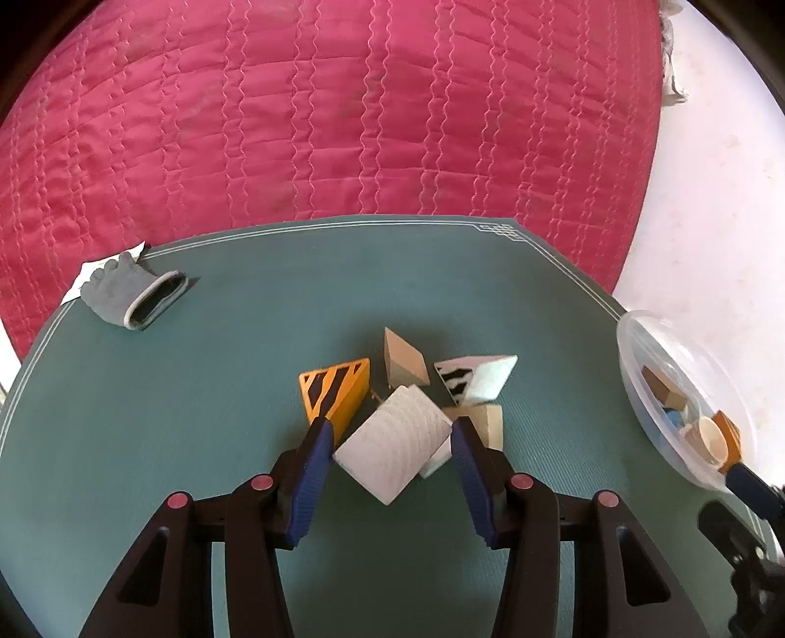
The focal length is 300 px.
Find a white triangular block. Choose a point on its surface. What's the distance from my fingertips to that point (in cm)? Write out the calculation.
Where the fingertips would meet: pixel (392, 423), depth: about 13.1 cm
White triangular block: pixel (385, 453), depth: about 10.9 cm
Forward = object depth - fingertip depth = 10.9 - 13.1 = -2.2 cm
Right of the fingertips: about -0.2 cm
Down from the fingertips: about 0.6 cm
Straight-line distance = sqrt(forward^2 + right^2 + down^2) = sqrt((-2.2)^2 + (-0.2)^2 + 0.6^2) = 2.3 cm
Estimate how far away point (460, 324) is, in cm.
24.9
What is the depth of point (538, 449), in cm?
16.3
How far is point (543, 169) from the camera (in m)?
0.450
